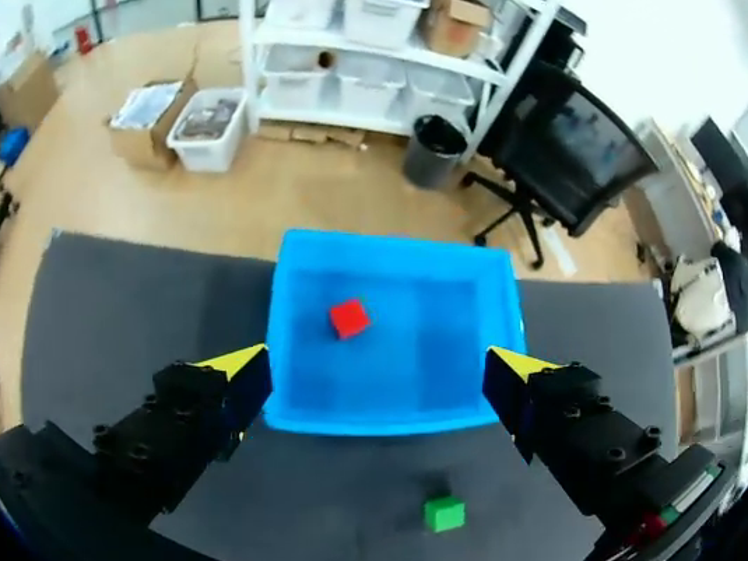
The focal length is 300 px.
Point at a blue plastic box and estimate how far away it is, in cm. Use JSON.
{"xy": [441, 301], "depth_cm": 32.4}
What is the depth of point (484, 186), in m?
1.396
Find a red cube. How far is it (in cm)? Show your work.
Pixel: (351, 319)
Endpoints: (333, 326), (364, 310)
Apparent size = √((364 − 333)² + (326 − 310)²) = 35 px
Actual size ≈ 3.2 cm
Distance = focal length × actual size / apparent size = 300 × 3.2 / 35 = 27.4 cm
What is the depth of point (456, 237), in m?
1.297
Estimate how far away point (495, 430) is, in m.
0.264
